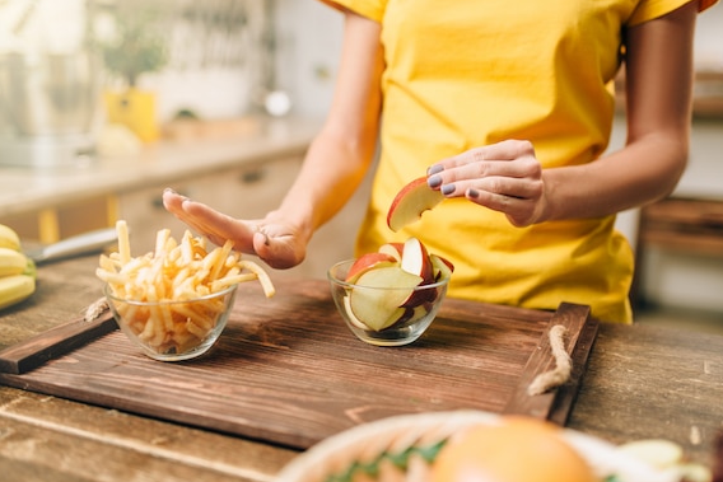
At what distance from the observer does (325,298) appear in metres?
1.09

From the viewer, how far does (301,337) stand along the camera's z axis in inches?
36.2

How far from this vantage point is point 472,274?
1176mm

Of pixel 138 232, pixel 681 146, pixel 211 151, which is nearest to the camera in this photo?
pixel 681 146

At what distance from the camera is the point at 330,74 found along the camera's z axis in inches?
154

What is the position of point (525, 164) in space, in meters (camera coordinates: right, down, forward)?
(0.20, -0.09, 0.90)

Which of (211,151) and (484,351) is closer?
(484,351)

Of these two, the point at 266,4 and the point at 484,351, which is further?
the point at 266,4

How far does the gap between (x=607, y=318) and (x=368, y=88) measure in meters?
0.58

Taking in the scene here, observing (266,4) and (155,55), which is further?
(266,4)

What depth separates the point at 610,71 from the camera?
47.4 inches

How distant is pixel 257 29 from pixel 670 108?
303 cm

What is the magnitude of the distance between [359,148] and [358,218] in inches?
87.0

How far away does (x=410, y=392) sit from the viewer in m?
0.76

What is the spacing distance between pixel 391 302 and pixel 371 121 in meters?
0.60

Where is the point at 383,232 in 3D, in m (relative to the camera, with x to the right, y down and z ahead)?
(0.04, -0.02, 1.29)

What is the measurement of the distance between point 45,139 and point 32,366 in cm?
150

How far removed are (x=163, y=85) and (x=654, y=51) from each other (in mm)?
2539

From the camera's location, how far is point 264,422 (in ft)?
2.25

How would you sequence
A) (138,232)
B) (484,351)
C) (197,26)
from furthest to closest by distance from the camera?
(197,26) → (138,232) → (484,351)

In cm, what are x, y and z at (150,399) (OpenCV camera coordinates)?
(-21, 16, 74)

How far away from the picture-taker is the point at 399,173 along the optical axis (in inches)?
49.8

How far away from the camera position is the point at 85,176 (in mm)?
2037
